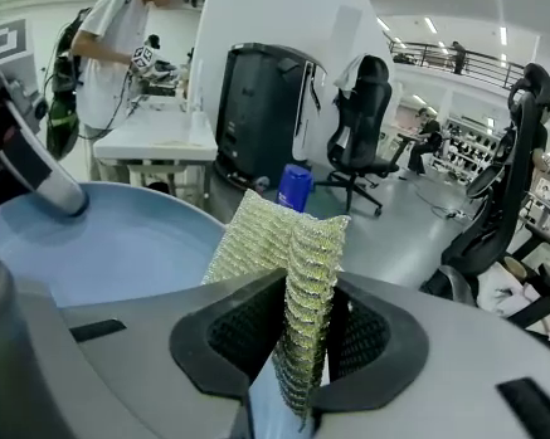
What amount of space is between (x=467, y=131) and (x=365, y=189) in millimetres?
4766

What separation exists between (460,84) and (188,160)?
6.285 metres

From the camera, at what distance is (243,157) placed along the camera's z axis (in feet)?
4.312

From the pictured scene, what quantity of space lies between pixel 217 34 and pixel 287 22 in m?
0.725

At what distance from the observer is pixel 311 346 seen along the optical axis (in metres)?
0.092

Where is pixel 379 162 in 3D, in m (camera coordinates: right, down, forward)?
(0.746, -0.387, 1.187)

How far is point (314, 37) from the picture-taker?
136.9 cm

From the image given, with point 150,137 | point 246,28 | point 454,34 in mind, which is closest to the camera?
point 150,137

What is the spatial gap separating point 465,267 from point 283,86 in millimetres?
1308

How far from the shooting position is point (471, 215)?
6.151 feet

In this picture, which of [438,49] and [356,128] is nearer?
[356,128]

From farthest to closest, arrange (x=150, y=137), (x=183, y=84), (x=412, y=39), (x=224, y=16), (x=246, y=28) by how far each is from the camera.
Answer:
(x=412, y=39) → (x=183, y=84) → (x=246, y=28) → (x=224, y=16) → (x=150, y=137)

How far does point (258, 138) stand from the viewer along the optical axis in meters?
1.208

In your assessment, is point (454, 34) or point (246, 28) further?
point (454, 34)

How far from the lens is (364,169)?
121.0cm

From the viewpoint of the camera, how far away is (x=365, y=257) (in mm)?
1137

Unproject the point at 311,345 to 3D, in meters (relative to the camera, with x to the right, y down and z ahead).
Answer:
(0.017, 0.066, 0.092)

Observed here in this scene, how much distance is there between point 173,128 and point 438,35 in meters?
7.243

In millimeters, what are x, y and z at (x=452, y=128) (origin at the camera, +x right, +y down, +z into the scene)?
(4891, -2298, 3488)

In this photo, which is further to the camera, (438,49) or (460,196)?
(438,49)

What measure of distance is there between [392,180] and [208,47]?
2.682m

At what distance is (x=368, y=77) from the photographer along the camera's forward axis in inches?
34.83

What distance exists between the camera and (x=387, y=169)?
121.8 centimetres
